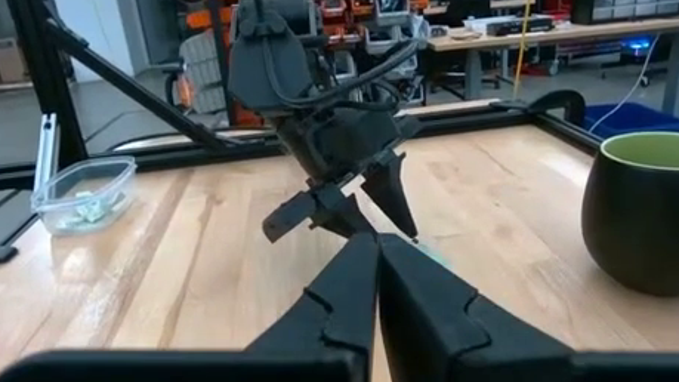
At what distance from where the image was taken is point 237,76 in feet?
1.14

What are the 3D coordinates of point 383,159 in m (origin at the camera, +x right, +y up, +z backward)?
(0.040, 0.029, -0.438)

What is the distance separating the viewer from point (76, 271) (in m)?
0.47

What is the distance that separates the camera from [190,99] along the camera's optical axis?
2588mm

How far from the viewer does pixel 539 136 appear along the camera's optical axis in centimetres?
71.9

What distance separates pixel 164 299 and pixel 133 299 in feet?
0.10

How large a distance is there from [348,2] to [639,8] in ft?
4.46

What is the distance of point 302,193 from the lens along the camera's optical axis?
0.40 meters

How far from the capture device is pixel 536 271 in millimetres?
414

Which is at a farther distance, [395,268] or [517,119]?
[517,119]

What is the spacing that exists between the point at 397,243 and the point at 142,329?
0.34 metres

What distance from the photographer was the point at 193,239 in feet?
1.67

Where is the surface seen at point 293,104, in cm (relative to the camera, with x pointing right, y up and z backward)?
(-3.3, 6.2, -34.1)

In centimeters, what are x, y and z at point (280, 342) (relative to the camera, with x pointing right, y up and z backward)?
(-0.8, -1.9, -6.1)

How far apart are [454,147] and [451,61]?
211.2 cm

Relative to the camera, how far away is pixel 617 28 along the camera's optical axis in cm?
212.4

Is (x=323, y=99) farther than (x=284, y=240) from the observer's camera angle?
No

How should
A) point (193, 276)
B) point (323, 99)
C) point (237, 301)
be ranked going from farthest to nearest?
1. point (193, 276)
2. point (237, 301)
3. point (323, 99)

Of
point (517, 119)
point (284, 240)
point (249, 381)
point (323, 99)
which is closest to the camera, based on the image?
point (249, 381)

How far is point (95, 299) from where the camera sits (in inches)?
16.49

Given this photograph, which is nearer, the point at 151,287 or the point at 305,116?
the point at 305,116

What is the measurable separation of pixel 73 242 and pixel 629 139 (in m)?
0.55

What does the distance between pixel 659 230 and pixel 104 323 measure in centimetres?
42.3
